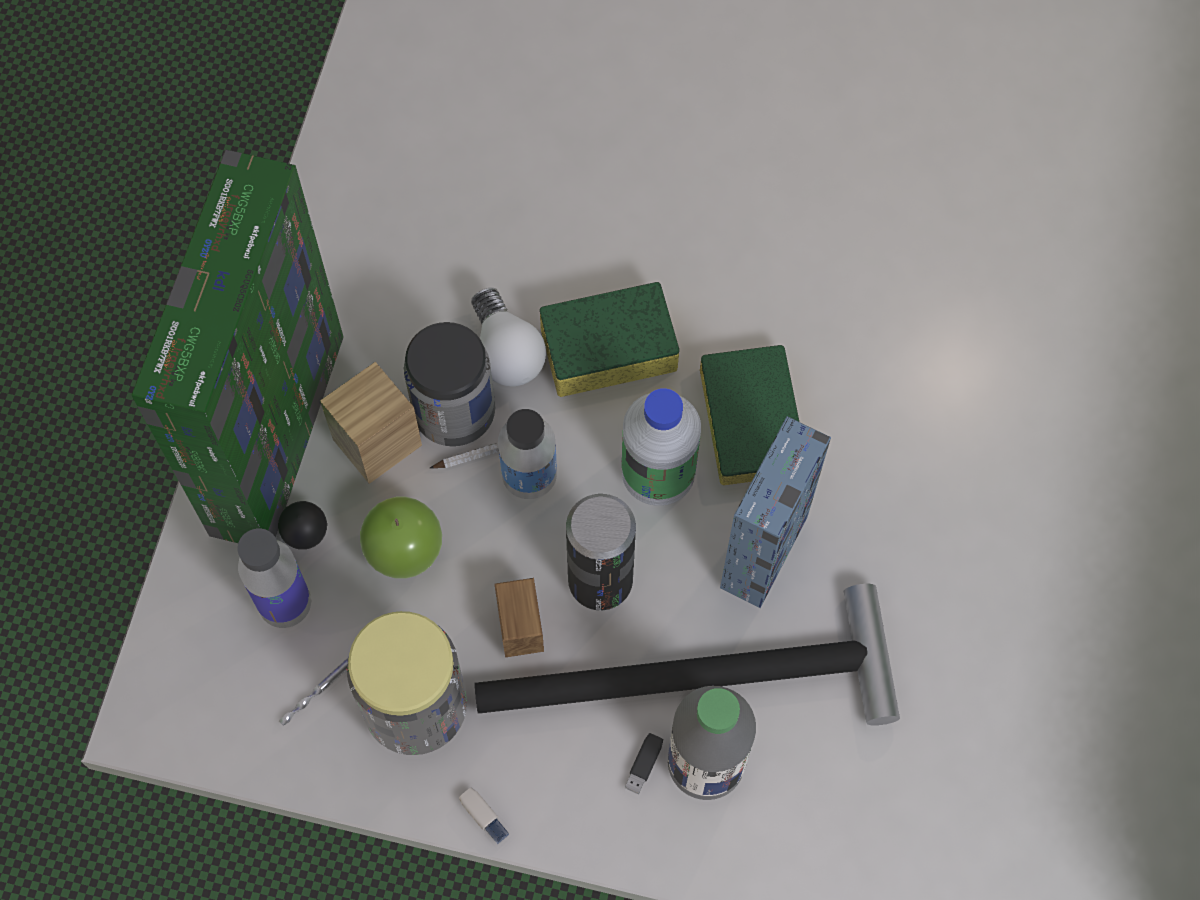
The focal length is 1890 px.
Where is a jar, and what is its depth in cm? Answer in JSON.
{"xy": [450, 384], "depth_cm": 149.9}
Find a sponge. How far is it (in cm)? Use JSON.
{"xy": [746, 407], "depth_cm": 158.0}
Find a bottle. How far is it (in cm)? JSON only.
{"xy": [527, 455], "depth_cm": 150.4}
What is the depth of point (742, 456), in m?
1.56
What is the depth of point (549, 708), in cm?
150.8
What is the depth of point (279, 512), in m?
1.56
